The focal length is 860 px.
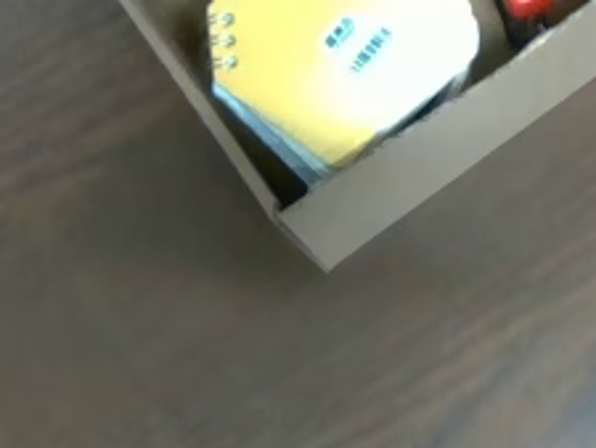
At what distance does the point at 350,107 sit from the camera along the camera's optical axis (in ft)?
0.957

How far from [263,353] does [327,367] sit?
1.12 inches

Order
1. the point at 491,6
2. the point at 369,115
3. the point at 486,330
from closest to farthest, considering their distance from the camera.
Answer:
the point at 369,115
the point at 486,330
the point at 491,6

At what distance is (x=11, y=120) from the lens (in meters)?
0.437

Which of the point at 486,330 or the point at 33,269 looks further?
the point at 33,269

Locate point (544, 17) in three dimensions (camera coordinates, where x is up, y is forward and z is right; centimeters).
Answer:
(9.3, 37.2, 11.1)

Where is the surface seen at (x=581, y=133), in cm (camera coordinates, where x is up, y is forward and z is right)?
(4.1, 37.4, 12.8)

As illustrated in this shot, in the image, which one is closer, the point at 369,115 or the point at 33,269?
the point at 369,115

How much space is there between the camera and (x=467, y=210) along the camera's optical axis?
14.85 inches

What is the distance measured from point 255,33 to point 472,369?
0.538ft

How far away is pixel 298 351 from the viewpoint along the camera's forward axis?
1.242 ft

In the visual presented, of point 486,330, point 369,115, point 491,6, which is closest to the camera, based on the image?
point 369,115

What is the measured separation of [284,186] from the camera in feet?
1.233

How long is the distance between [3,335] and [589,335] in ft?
0.846

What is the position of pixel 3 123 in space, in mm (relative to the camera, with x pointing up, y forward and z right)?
(48, 438, -137)

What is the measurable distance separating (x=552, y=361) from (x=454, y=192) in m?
0.086

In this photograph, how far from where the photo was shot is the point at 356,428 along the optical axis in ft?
1.198

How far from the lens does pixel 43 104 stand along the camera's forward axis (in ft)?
1.430

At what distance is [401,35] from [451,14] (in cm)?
1.9

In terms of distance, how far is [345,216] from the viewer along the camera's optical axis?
0.334 m

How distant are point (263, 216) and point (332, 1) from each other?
12.1 cm

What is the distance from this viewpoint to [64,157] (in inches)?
16.76

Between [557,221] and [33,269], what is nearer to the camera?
[557,221]
